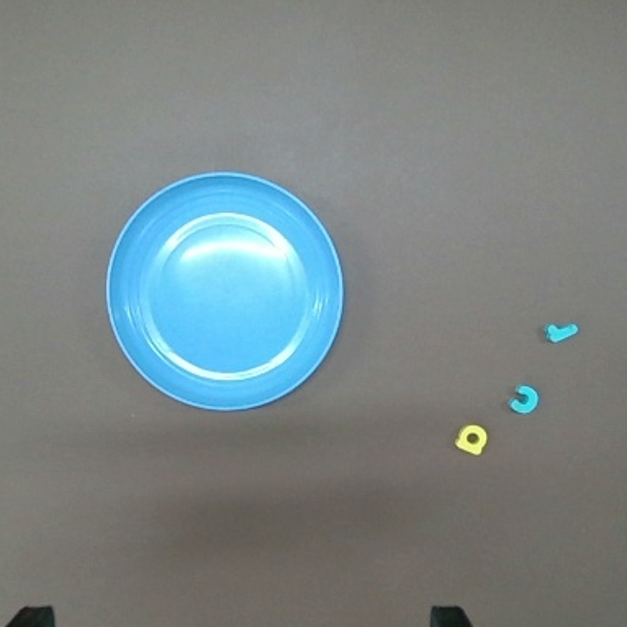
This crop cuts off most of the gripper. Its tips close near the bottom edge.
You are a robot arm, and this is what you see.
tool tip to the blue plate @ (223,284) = 41 cm
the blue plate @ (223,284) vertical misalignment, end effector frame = up 11 cm
